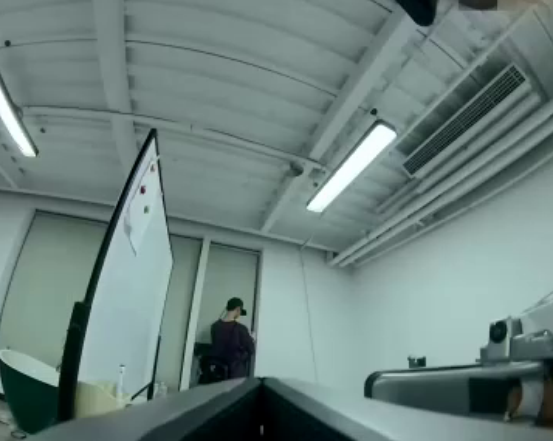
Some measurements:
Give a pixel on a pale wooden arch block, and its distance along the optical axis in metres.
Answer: no pale wooden arch block in view
How much distance lies between point (386, 181) and the whiteboard near (129, 291), point to point? Give it in metres. Number only.
Answer: 2.58
Find how much deeper point (61, 254) is than point (146, 170) in this image. Give it in metres. Number only.
Answer: 1.77
